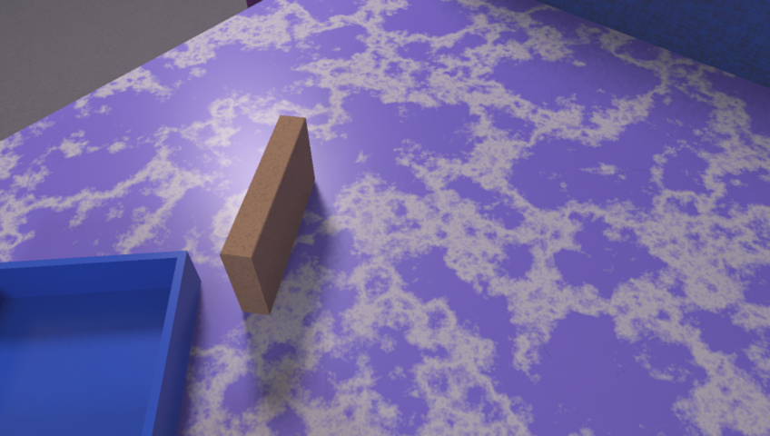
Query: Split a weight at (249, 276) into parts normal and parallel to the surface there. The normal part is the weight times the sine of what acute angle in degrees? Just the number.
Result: 0
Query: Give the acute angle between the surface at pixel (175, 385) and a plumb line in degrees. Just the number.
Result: 0
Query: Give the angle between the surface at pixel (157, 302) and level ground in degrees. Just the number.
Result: 0
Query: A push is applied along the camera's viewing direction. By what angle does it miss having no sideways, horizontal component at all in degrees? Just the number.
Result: 40
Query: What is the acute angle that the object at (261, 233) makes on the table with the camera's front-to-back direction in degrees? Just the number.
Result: 10
